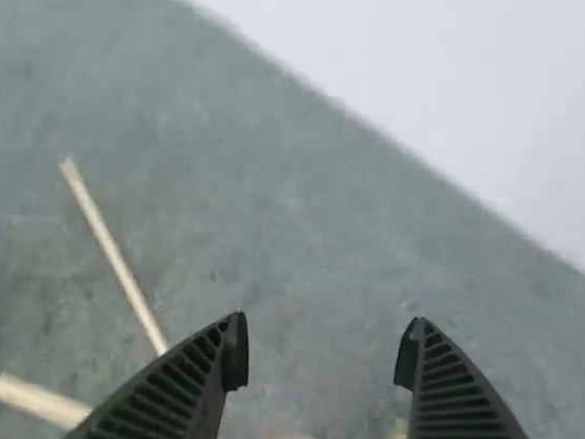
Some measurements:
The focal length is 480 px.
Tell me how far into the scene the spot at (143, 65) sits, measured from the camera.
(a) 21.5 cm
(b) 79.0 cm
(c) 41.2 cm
c
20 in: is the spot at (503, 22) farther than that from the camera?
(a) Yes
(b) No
b
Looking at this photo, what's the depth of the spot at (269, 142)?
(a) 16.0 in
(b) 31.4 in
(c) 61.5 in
a
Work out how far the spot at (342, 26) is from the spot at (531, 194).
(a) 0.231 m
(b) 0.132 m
a
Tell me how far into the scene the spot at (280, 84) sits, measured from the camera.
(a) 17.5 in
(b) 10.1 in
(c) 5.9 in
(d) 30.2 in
a
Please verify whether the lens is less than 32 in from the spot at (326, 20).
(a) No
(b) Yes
b
